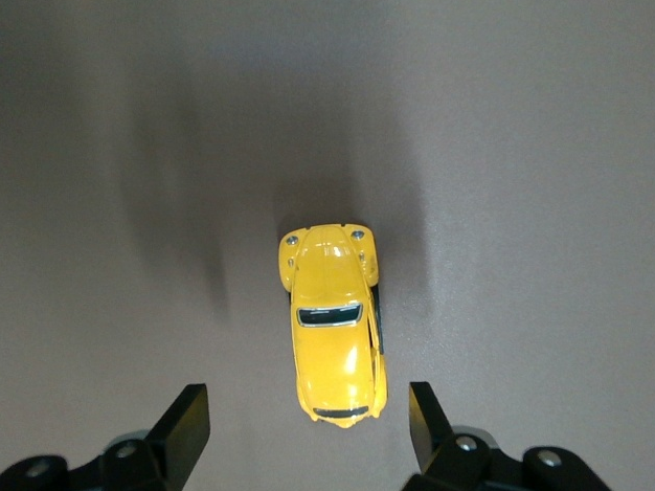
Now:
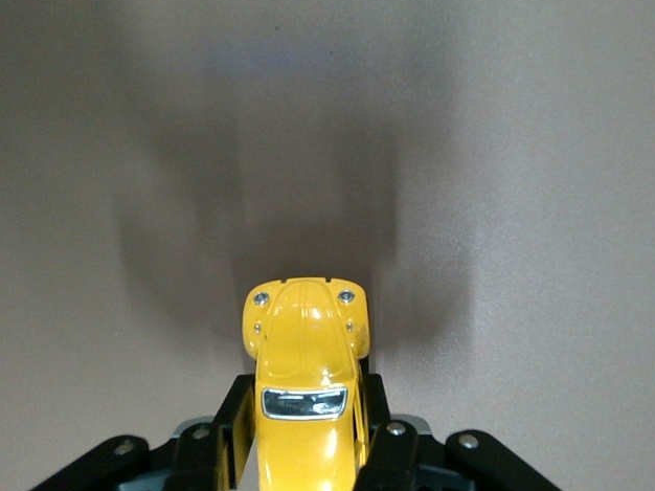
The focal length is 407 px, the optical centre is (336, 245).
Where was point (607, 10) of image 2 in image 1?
[525, 348]
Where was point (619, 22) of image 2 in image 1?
[533, 355]
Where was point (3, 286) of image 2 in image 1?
out of view
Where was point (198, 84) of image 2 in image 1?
[264, 389]
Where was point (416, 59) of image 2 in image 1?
[409, 375]
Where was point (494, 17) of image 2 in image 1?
[457, 352]
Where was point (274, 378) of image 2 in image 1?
moved
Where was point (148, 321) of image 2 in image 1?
out of view
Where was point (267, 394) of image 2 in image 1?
moved
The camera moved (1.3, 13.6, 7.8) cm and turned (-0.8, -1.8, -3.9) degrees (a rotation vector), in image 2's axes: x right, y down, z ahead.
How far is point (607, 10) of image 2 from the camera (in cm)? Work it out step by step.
Match in image 1: (525, 348)
Lens distortion: small
With the camera's turn undone = (525, 348) rotated by (0.8, 1.8, 3.9) degrees = (533, 357)
Disparity in y = 357 - 10 = 347 px
Pixels from centre = 357 - 245 = 112 px
Depth = (focal length * move down - pixels from centre * move ahead) / disparity = (407 * 13.6 - 112 * 7.8) / 347 = (5535.2 - 873.6) / 347 = 4661.6 / 347 = 13.4 cm
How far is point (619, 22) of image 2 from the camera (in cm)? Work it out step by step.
Match in image 1: (533, 355)
Lens distortion: small
With the camera's turn undone = (533, 355) rotated by (0.8, 1.8, 3.9) degrees = (540, 364)
Disparity in y = 364 - 22 = 342 px
Pixels from centre = 364 - 245 = 119 px
Depth = (focal length * move down - pixels from centre * move ahead) / disparity = (407 * 13.6 - 119 * 7.8) / 342 = (5535.2 - 928.2) / 342 = 4607 / 342 = 13.5 cm
